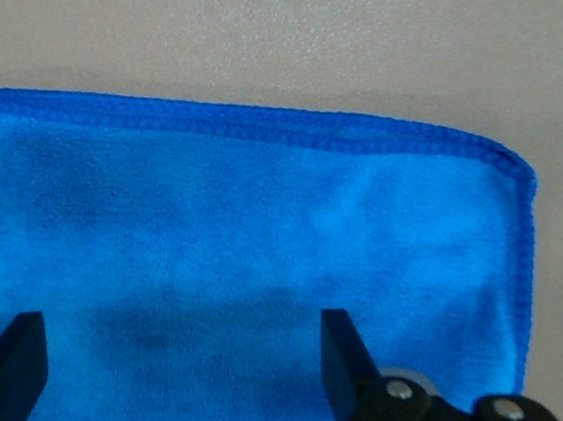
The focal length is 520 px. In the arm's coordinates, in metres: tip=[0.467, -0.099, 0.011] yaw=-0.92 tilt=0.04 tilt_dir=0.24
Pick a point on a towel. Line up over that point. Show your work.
Towel: at (182, 235)
Spot straight below the gripper: (184, 315)
Error right in the image ≈ 0.001 m
Error up in the image ≈ 0.027 m
Image right, in the arm's axes = (cos(yaw), sin(yaw)) = (cos(-0.92), sin(-0.92)) = (0.606, -0.796)
Image up, in the arm's axes = (-sin(yaw), cos(yaw)) = (0.796, 0.606)
Move = error right × image right + error up × image up = 0.001 × (0.606, -0.796) + 0.027 × (0.796, 0.606) = (0.022, 0.016) m
Goal = tip + move = (0.467, -0.099) + (0.022, 0.016) = (0.489, -0.083) m
Distance to move = √(0.022² + 0.016²) = 0.027 m
Lined up before moving (within 0.02 m)? 0.027 ≥ 0.02, so no
